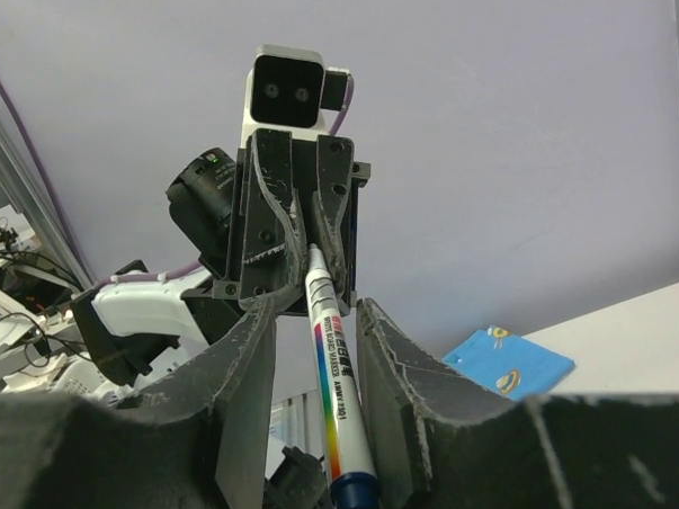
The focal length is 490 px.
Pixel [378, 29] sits 69.2 centimeters from the camera.
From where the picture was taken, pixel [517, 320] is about 91.1 centimeters away.
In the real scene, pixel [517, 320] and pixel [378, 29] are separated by 56.3 centimeters, point to point.
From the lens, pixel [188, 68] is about 68.5 centimeters away.
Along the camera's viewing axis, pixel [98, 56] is 66.7 centimeters out.
